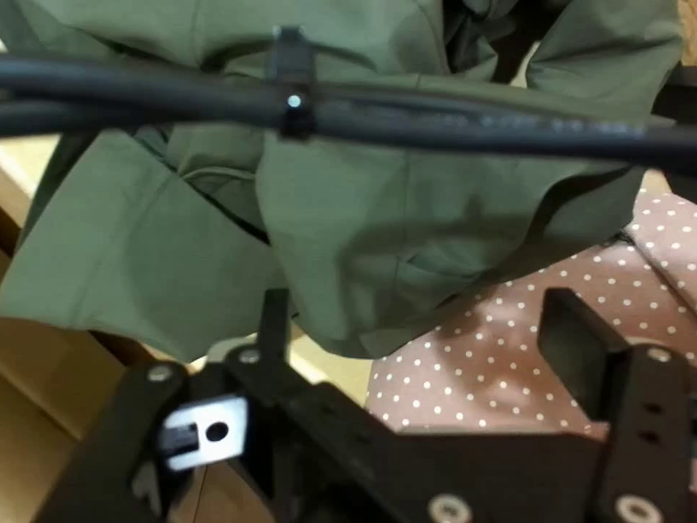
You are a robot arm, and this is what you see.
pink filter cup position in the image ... not visible
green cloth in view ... Y
